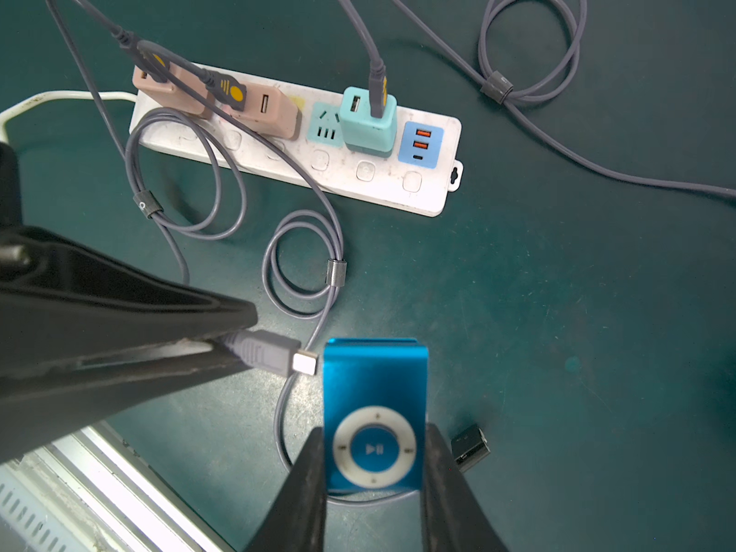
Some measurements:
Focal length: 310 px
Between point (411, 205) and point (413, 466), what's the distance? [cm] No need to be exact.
22 cm
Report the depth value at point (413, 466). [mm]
84 mm
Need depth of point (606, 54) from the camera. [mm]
283 mm
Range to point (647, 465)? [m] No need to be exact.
0.27 m
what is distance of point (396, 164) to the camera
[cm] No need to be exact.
27 cm
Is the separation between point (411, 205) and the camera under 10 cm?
no
